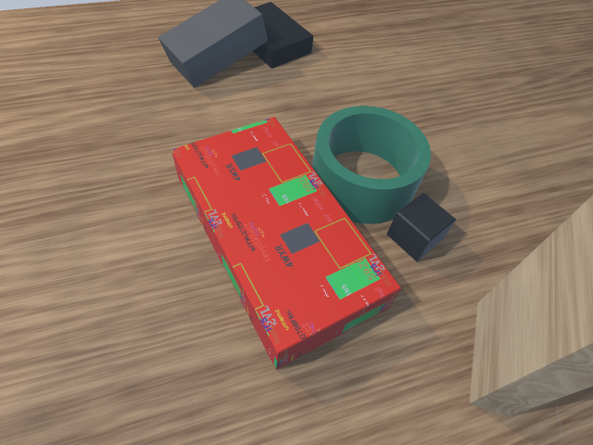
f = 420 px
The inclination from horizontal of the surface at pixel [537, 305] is 90 deg.
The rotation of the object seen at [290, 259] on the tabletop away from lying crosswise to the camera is 61 deg.
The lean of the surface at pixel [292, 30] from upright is 90 deg.
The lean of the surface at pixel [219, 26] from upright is 76 deg.
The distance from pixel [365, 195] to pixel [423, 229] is 5 centimetres.
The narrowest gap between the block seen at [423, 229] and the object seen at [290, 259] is 4 centimetres.
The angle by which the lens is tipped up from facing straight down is 35 deg.
